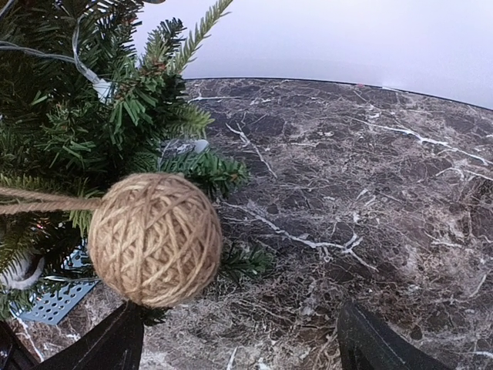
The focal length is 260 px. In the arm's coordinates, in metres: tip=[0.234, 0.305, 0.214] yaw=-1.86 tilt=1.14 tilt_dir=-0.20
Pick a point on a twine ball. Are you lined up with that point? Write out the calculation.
Twine ball: at (155, 244)
Spot straight below the gripper: (277, 348)
Error right in the picture ≈ -0.019 m
Error up in the picture ≈ 0.016 m
Picture right, in the arm's axes = (cos(yaw), sin(yaw)) = (cos(-1.86), sin(-1.86)) = (-0.285, -0.958)
Picture up, in the arm's axes = (-sin(yaw), cos(yaw)) = (0.958, -0.285)
Move = error right × picture right + error up × picture up = -0.019 × (-0.285, -0.958) + 0.016 × (0.958, -0.285) = (0.021, 0.014) m
New position = tip + move = (0.234, 0.305) + (0.021, 0.014) = (0.255, 0.319) m
Length of the move = √(0.021² + 0.014²) = 0.025 m
Lined up (within 0.02 m)? 0.025 ≥ 0.02, so no
